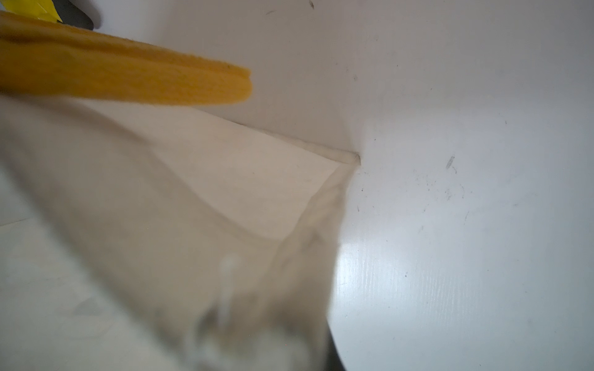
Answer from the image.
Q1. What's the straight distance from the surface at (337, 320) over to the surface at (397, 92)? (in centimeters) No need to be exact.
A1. 27 centimeters

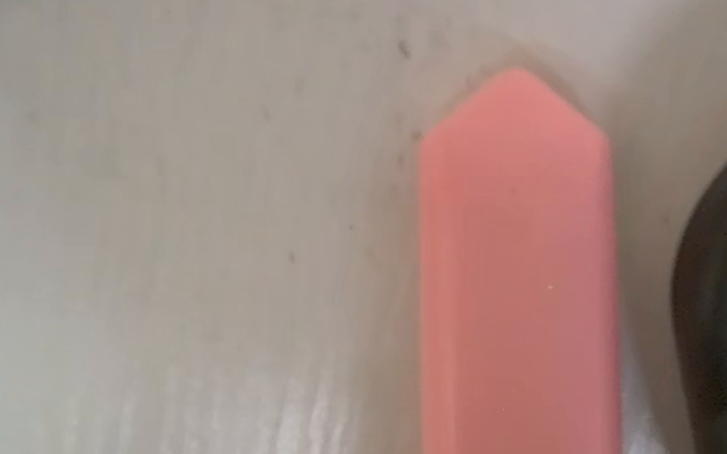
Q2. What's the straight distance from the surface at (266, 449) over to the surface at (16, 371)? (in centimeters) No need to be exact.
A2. 3 centimeters

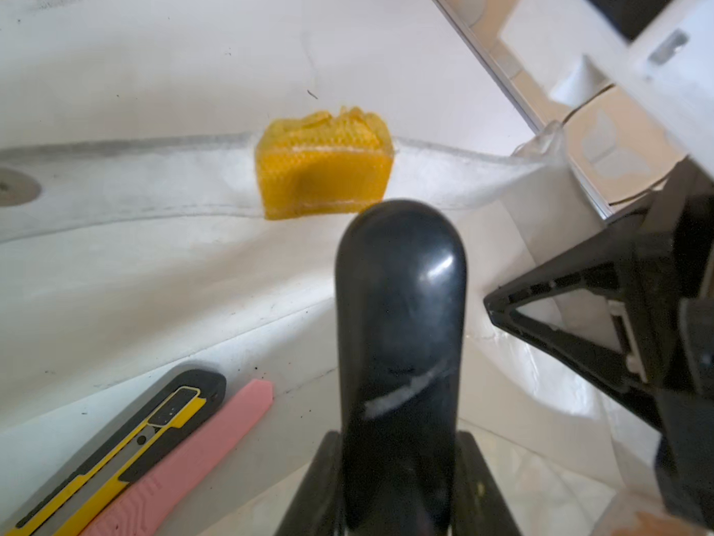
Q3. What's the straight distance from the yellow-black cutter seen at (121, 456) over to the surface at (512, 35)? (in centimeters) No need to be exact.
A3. 32 centimeters

